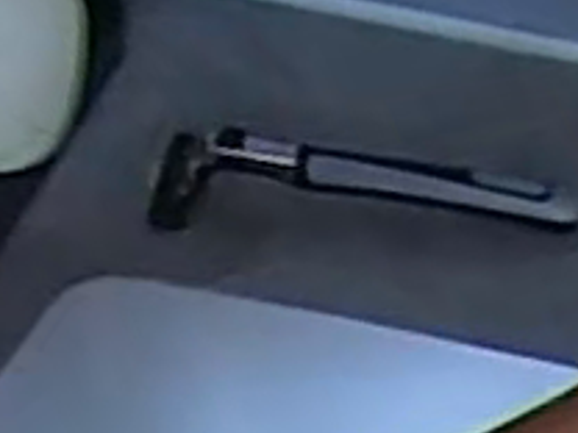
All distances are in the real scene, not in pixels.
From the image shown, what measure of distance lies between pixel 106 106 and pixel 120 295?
9.0 cm

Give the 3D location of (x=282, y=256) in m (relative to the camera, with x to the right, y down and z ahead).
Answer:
(-0.002, 0.011, 0.499)

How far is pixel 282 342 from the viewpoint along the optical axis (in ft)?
1.594

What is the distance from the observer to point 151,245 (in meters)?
0.509

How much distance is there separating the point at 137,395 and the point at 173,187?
64mm

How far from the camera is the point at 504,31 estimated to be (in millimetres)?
576

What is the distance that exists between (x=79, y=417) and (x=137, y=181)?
0.236ft

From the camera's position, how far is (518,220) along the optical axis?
0.505 meters

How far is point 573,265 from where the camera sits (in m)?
0.497

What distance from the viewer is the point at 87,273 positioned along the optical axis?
1.626 ft

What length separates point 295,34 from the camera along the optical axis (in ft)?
1.899

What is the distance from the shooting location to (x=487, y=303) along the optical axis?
485mm

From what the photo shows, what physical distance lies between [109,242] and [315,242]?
5.9 centimetres

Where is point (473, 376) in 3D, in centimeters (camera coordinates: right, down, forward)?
(5.1, 4.4, 48.3)

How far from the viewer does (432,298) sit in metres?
0.487

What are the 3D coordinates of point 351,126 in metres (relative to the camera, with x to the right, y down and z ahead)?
(0.019, -0.028, 0.544)

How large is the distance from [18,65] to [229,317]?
0.292 feet
